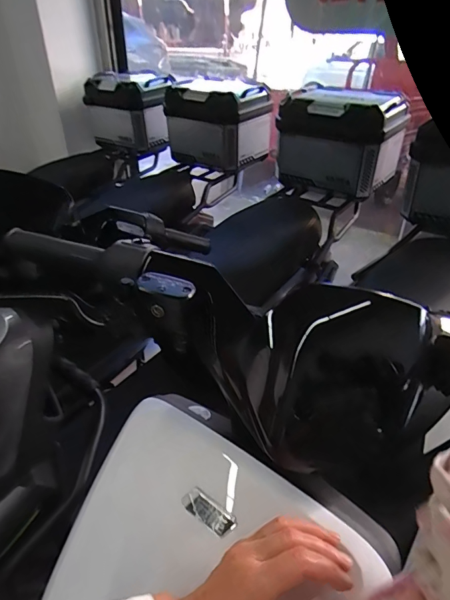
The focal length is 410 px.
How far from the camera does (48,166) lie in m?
1.972

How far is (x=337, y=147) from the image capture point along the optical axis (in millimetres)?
1448

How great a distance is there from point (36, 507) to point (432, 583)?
2.110ft

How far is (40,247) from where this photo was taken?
0.451 metres

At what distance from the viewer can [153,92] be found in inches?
76.93

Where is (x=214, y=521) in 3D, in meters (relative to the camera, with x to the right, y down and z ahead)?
(-0.010, 0.204, 0.376)

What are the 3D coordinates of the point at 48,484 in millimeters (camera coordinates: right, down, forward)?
(-297, 312, 688)

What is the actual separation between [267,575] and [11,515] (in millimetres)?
562

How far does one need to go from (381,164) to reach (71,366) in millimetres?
1276

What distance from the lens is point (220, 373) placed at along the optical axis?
18.74 inches

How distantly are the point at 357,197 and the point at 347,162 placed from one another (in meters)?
0.129

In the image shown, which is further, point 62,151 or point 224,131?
point 62,151

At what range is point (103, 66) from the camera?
2188 mm

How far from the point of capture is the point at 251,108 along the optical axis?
5.512 ft

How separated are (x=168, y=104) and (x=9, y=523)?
158.9 cm

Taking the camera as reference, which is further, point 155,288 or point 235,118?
point 235,118

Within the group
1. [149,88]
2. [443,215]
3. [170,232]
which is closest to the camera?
[170,232]

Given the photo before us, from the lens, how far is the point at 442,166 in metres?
1.188

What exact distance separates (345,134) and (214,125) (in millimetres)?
593

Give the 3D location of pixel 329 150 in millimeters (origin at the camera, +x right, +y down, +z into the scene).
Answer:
(377, -540, 1474)

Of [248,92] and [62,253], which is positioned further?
[248,92]

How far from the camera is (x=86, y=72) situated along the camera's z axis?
2.104 meters

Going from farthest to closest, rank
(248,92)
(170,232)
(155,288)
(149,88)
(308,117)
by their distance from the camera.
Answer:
1. (149,88)
2. (248,92)
3. (308,117)
4. (170,232)
5. (155,288)
